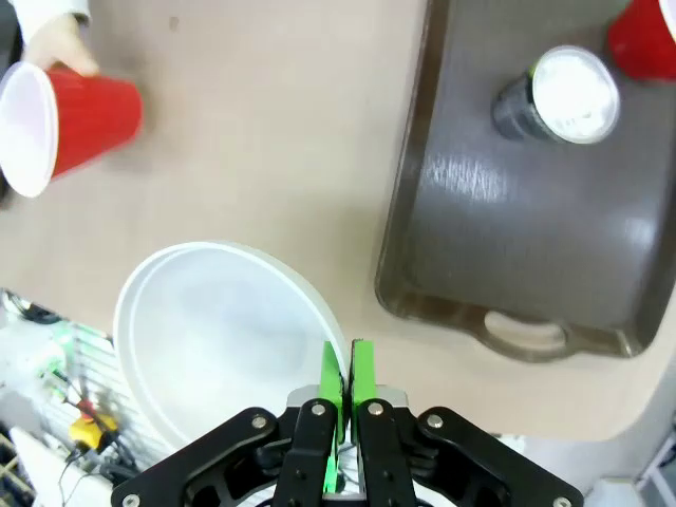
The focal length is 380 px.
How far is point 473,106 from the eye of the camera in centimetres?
27.9

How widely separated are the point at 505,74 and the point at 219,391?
0.999 ft

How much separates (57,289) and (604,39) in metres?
0.67

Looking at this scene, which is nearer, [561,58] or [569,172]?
[561,58]

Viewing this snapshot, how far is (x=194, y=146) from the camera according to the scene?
0.33m

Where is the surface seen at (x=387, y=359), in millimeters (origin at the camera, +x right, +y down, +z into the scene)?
(42, 94, 357)

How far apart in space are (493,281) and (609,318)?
0.13 metres

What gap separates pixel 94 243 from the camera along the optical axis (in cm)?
37.3

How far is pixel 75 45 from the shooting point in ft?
0.70

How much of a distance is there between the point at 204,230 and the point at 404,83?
0.731ft

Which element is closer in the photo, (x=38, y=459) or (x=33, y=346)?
(x=33, y=346)

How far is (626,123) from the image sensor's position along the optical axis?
0.845 ft

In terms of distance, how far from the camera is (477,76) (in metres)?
0.27

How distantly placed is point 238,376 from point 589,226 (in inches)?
11.94

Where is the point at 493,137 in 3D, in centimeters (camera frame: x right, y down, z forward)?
(12.2, -10.0, 28.4)

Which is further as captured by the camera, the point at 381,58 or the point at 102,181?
the point at 102,181

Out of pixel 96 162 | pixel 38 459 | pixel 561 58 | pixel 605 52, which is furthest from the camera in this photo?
pixel 38 459

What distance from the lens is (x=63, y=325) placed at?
589 millimetres

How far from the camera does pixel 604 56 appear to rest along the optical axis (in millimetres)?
244

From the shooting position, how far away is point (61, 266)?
391 millimetres

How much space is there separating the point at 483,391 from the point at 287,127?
310 mm

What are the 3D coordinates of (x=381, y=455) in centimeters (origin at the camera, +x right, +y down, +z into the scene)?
(1.0, 4.9, 8.8)

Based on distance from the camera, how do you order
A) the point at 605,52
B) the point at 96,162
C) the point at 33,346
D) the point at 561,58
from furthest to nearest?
the point at 33,346 → the point at 96,162 → the point at 605,52 → the point at 561,58
